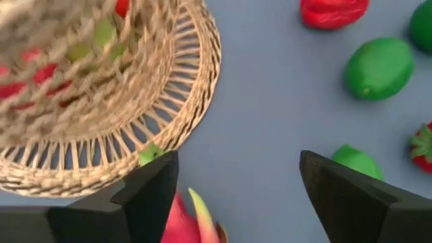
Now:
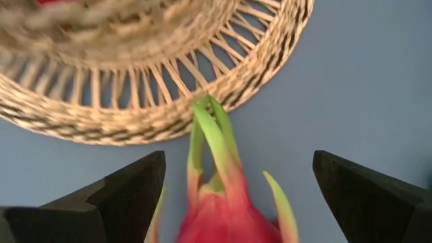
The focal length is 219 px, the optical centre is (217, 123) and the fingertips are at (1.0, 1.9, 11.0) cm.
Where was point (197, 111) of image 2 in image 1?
[146, 158]
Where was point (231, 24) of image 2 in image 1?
[166, 91]
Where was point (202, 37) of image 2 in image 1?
[146, 104]
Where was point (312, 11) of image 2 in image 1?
[220, 71]
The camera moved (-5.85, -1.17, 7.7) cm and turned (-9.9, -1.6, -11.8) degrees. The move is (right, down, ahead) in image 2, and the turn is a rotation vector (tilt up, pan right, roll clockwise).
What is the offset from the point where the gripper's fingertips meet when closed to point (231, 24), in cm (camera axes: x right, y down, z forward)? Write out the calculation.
Match in image 1: (166, 91)
Lens distortion: small
Without the rotation = (166, 91) rotated by (9.9, 1.6, 11.8) degrees = (182, 42)
Parallax in x = 182 - 231 = -49 px
Pixels from centre = 182 - 217 = -35 px
Depth = (focal length * move right - pixels from centre * move ahead) / parallax = (219 * (-5.85) - (-35) * 7.7) / (-49) = (-1281.15 - (-269.5)) / (-49) = -1011.65 / (-49) = 20.6 cm
Right of the camera = (x - centre x) * depth / focal length = (231 - 217) * 20.6 / 219 = 1.3 cm
Down from the camera = (y - centre y) * depth / focal length = (24 - 123) * 20.6 / 219 = -9.3 cm
Offset = (right, down, depth) - fingertips = (1.3, -9.3, 20.6) - (1.0, 1.9, 11.0) = (0.3, -11.2, 9.6) cm
Would the fingertips close on that exact spot? no
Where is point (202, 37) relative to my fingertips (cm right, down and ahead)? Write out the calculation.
Match in image 1: (146, 104)
Lens distortion: small
Without the rotation = (146, 104) rotated by (9.9, 1.6, 11.8) degrees = (160, 51)
Parallax in x = 160 - 202 = -42 px
Pixels from centre = 160 - 217 = -57 px
Depth = (focal length * move right - pixels from centre * move ahead) / parallax = (219 * (-5.85) - (-57) * 7.7) / (-42) = (-1281.15 - (-438.9)) / (-42) = -842.25 / (-42) = 20.1 cm
Right of the camera = (x - centre x) * depth / focal length = (202 - 217) * 20.1 / 219 = -1.4 cm
Down from the camera = (y - centre y) * depth / focal length = (37 - 123) * 20.1 / 219 = -7.9 cm
Offset = (right, down, depth) - fingertips = (-1.4, -7.9, 20.1) - (1.0, 1.9, 11.0) = (-2.4, -9.8, 9.1) cm
Would the fingertips close on that exact spot? no
